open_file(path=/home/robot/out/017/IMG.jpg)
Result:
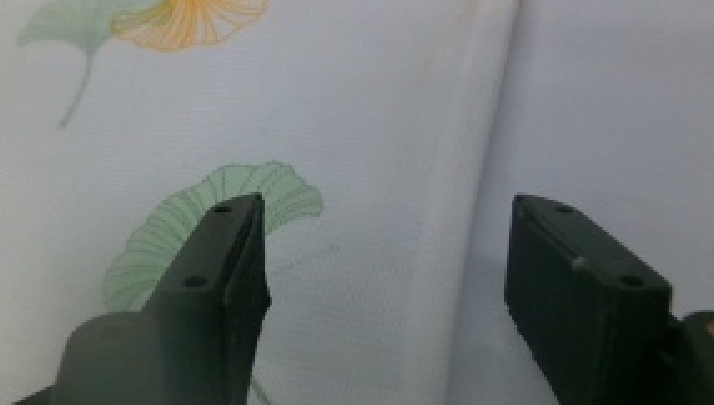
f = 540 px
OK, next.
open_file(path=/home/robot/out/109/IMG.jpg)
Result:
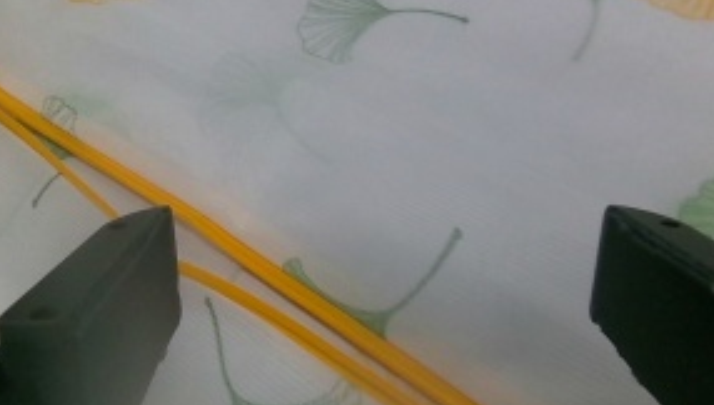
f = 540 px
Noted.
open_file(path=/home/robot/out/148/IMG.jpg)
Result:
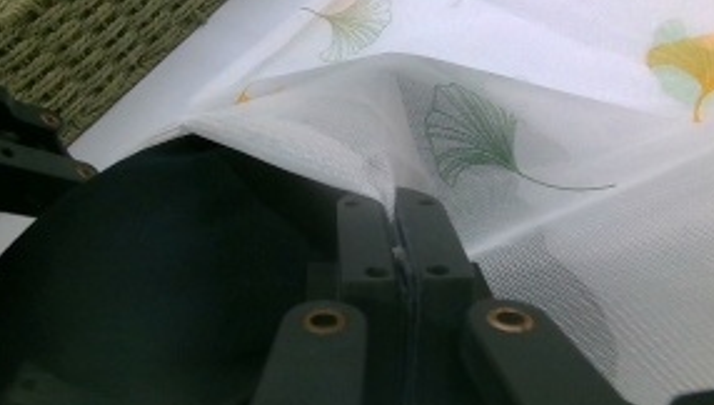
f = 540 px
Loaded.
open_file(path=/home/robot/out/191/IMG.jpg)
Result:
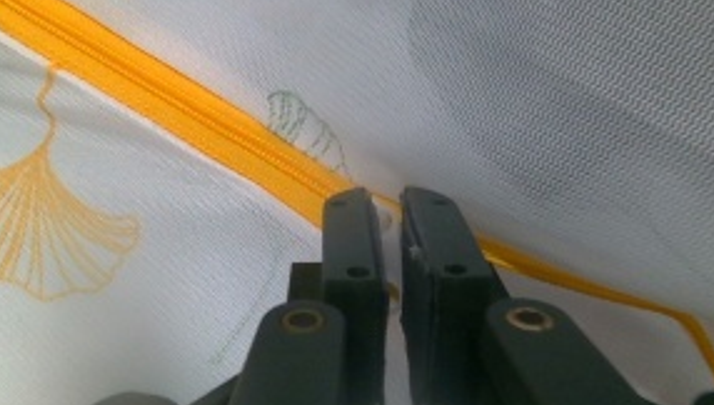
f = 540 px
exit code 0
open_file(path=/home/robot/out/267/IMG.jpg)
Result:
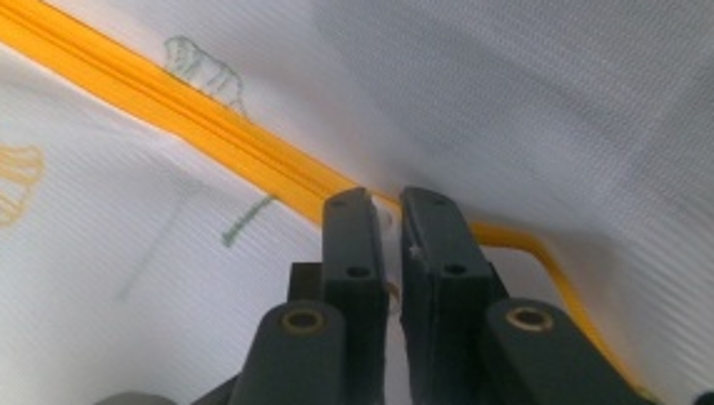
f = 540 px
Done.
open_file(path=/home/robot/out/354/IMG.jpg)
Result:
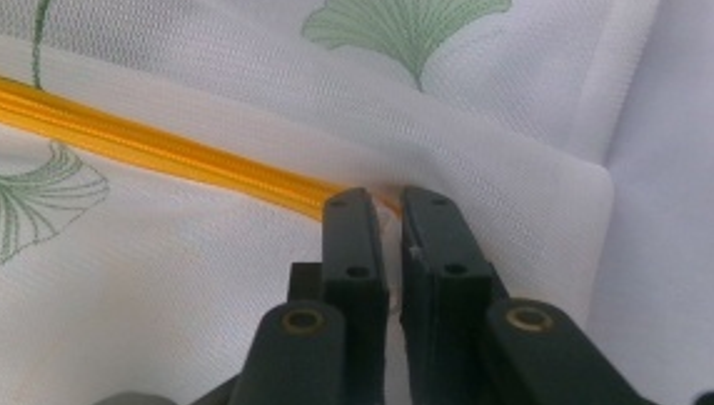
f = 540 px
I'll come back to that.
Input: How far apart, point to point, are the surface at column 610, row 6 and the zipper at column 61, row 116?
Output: Approx. 0.148 m.
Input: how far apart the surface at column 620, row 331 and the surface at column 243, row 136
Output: Approx. 0.100 m.
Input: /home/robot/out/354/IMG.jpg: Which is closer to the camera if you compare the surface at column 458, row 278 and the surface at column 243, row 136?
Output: The surface at column 458, row 278.
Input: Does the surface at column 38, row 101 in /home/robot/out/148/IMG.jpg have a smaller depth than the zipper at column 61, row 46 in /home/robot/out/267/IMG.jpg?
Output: No.
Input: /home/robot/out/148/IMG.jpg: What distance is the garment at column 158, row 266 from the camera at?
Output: Approx. 0.137 m.
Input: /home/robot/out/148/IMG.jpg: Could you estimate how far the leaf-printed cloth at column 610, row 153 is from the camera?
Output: Approx. 0.222 m.
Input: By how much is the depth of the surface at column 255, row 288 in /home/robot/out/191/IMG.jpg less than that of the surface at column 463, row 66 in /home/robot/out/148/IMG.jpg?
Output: 0.135 m.
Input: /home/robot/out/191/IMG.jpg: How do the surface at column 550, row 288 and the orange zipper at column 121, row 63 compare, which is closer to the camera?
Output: The surface at column 550, row 288.
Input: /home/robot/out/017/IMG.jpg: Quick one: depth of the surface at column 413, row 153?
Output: Approx. 0.123 m.
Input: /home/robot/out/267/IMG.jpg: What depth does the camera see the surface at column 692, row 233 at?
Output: Approx. 0.093 m.
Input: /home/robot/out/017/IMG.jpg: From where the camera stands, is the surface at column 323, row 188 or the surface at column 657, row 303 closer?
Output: The surface at column 657, row 303.
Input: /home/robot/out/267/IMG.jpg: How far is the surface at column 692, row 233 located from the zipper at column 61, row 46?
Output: Approx. 0.140 m.
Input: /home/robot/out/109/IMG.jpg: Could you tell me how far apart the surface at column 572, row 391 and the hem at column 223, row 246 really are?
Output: Approx. 0.103 m.
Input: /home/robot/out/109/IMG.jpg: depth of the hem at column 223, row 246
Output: Approx. 0.163 m.
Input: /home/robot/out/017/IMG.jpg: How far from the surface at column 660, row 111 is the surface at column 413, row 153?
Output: Approx. 0.060 m.
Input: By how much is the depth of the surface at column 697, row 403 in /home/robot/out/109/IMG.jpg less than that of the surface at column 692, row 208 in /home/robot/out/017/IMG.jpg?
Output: 0.041 m.
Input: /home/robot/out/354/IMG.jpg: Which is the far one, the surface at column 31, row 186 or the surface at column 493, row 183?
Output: The surface at column 31, row 186.
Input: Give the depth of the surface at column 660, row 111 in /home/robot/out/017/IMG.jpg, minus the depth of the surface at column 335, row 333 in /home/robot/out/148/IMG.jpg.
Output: 0.059 m.
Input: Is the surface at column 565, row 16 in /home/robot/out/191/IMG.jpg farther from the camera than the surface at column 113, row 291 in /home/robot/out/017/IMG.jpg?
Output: No.
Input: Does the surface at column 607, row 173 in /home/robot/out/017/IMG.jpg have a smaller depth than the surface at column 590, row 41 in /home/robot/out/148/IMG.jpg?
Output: Yes.
